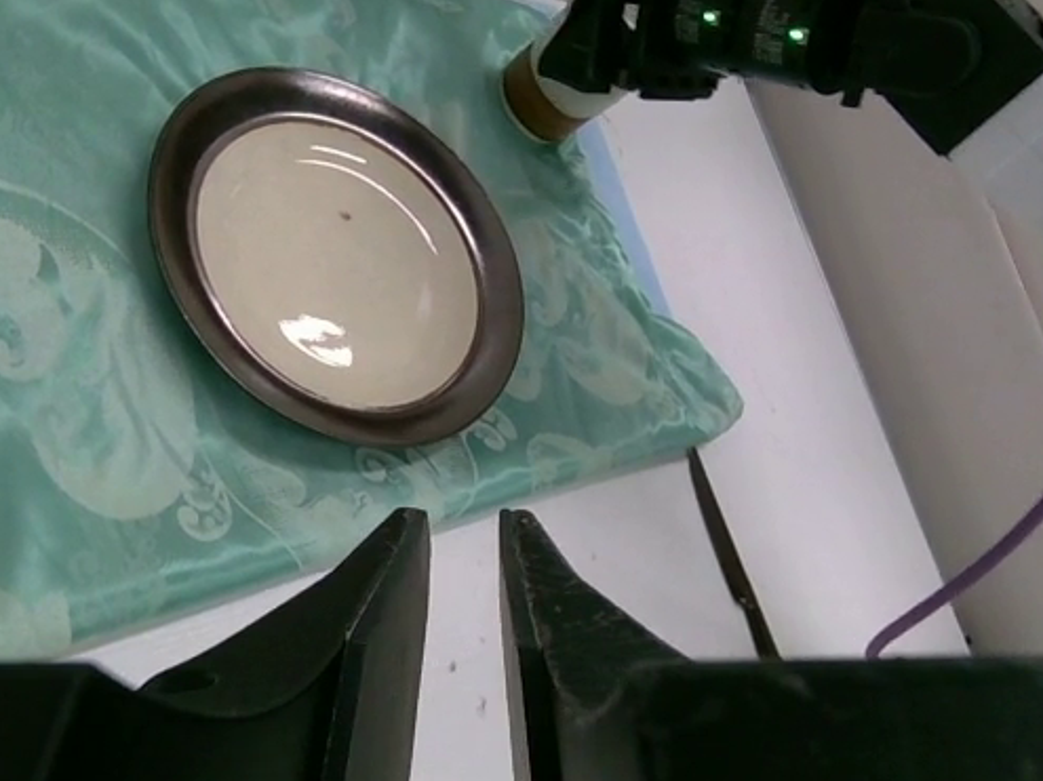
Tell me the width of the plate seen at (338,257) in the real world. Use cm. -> 21.9 centimetres.
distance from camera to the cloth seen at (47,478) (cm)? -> 33.4 centimetres.
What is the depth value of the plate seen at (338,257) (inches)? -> 17.9 inches.
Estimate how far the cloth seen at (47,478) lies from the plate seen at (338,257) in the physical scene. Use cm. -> 19.3 centimetres.
